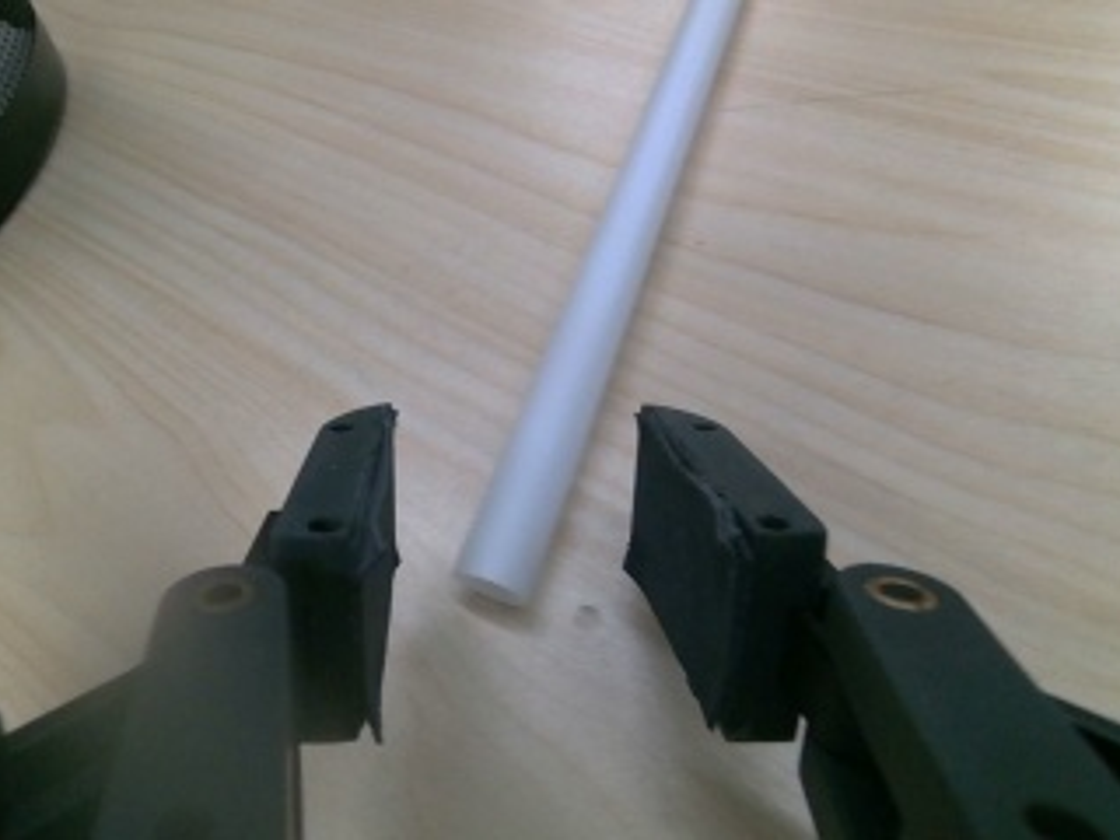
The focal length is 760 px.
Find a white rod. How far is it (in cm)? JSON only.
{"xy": [505, 551], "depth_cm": 11.6}
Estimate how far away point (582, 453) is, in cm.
13.1
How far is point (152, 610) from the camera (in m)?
0.133
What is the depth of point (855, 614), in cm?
6.3
